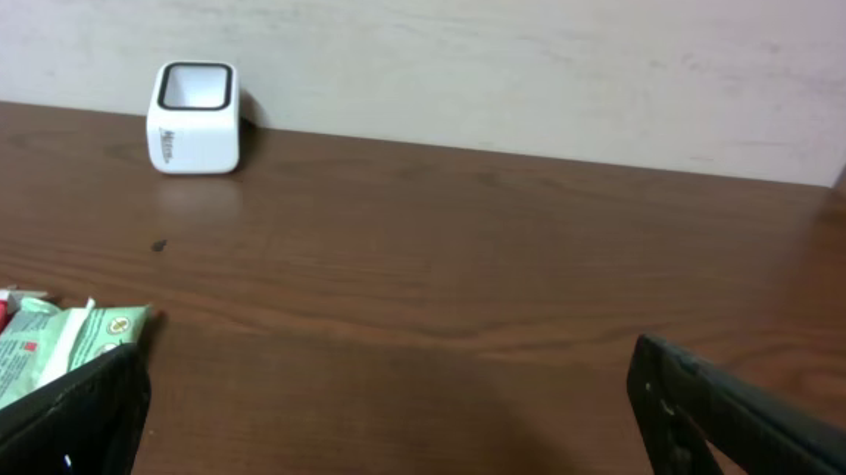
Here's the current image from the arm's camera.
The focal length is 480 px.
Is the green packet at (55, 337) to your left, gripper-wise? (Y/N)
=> Y
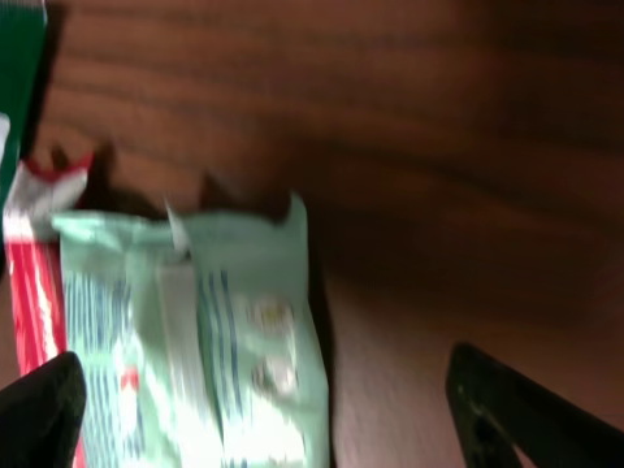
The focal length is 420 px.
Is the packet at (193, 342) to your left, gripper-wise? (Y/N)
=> Y
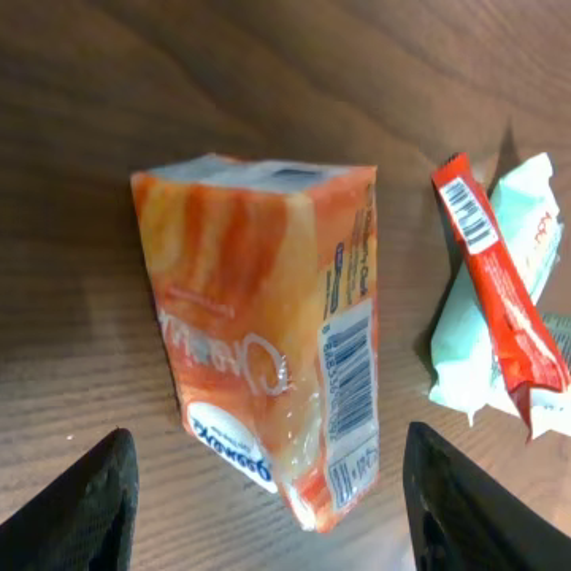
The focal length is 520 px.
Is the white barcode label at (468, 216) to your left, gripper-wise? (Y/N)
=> N
